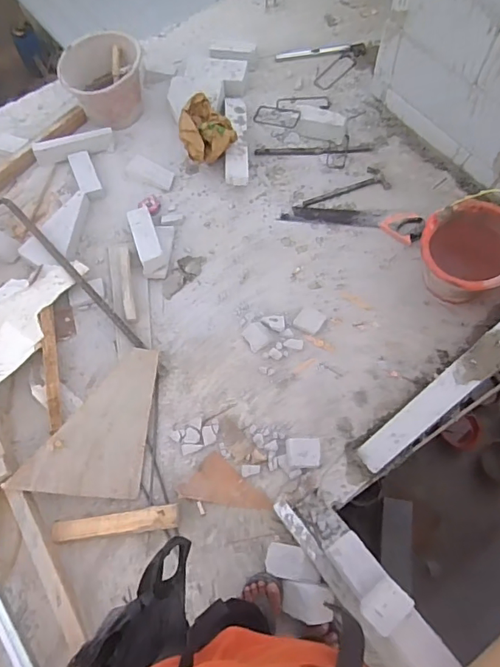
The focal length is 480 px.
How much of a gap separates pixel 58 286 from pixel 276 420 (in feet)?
2.510

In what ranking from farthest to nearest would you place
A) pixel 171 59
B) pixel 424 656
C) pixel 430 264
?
1. pixel 171 59
2. pixel 430 264
3. pixel 424 656

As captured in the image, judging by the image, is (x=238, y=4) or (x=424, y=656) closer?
(x=424, y=656)

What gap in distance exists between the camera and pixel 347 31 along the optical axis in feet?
6.160

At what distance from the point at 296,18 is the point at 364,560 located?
1.972 m

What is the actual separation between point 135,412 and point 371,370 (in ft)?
2.198

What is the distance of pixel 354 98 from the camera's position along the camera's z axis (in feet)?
5.767

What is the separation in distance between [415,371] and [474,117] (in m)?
0.789

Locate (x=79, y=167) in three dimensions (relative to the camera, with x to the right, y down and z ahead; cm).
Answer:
(-58.9, -57.6, 167.8)

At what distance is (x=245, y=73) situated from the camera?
1775 mm

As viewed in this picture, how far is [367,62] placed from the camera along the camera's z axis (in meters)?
1.812

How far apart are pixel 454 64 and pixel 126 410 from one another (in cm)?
136.6

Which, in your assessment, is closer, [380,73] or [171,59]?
[380,73]

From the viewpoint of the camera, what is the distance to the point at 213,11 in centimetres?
199.2

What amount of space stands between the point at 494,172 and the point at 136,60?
1239mm

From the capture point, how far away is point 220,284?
151.8cm

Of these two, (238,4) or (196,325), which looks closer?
(196,325)

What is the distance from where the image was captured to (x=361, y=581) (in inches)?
40.10

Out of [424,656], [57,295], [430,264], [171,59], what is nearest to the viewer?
[424,656]

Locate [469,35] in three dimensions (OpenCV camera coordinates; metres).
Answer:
(0.602, -0.817, 1.329)

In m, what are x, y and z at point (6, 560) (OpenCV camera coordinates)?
(-0.606, 0.565, 1.204)

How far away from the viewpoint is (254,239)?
5.145 ft

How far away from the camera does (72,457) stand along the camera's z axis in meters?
1.248
